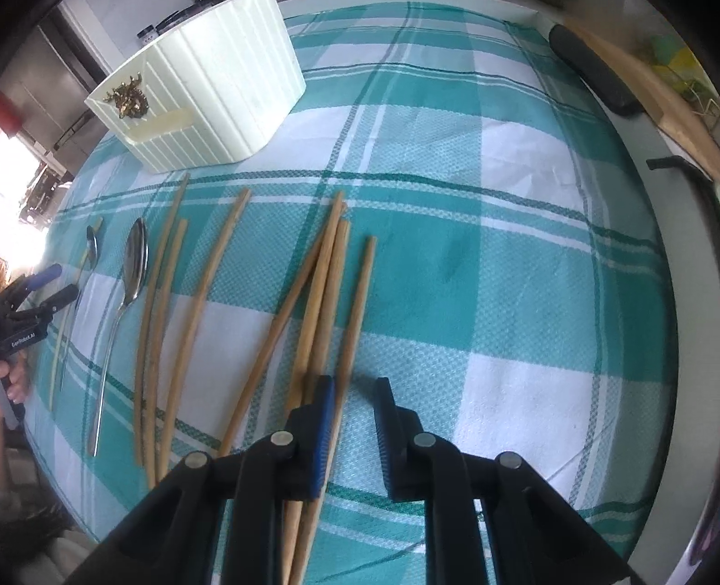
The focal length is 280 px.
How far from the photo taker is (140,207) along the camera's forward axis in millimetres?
202

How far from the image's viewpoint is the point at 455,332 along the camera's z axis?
0.417 feet

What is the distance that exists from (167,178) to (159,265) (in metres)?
0.104

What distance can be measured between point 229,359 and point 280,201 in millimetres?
101

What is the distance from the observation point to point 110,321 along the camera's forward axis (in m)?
0.162

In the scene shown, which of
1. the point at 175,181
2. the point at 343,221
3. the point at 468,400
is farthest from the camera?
the point at 175,181

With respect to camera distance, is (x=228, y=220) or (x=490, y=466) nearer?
(x=490, y=466)

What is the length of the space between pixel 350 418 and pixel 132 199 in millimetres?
295

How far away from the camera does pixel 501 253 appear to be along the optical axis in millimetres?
137

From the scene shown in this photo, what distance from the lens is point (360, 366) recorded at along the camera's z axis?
12.8cm

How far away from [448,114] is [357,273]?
14.9cm

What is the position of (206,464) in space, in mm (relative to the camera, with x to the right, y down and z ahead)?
(-42, 46, 58)

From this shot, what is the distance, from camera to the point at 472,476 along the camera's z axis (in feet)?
0.202

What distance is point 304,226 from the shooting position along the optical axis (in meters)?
0.160

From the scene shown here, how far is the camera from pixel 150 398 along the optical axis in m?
0.132

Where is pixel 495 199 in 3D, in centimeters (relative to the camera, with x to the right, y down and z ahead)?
(8.0, -5.6, 14.8)

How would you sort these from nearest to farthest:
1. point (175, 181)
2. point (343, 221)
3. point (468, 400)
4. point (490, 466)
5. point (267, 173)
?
point (490, 466) → point (468, 400) → point (343, 221) → point (267, 173) → point (175, 181)

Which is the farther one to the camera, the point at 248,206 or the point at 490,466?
the point at 248,206

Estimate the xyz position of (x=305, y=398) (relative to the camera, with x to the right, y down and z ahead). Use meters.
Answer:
(-0.025, 0.049, 0.125)

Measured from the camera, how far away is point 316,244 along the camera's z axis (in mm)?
152

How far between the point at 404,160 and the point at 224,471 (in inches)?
7.26

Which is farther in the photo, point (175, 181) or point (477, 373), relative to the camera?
point (175, 181)

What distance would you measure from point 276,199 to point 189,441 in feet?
0.523
